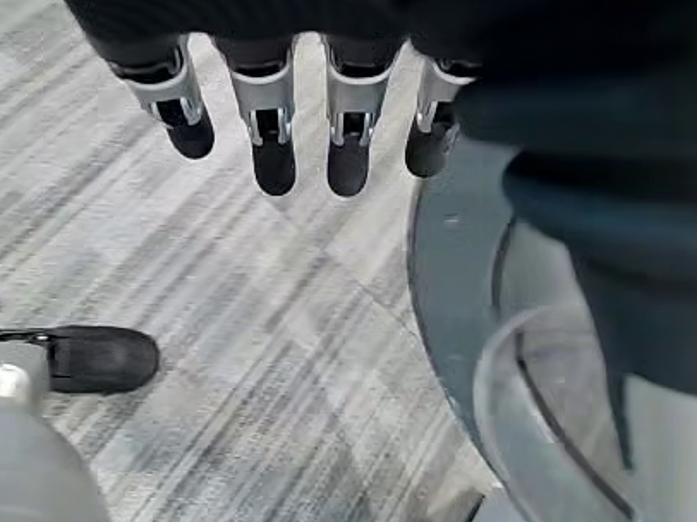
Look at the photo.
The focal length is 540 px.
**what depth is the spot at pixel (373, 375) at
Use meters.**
Roughly 0.604 m.

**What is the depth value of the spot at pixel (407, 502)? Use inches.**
About 23.4 in from the camera.

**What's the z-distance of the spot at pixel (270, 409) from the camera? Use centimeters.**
55.3 cm, roughly.

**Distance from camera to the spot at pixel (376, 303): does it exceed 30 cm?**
yes

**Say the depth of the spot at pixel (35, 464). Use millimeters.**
It's roughly 143 mm from the lens.

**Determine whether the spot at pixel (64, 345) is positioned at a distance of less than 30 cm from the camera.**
no

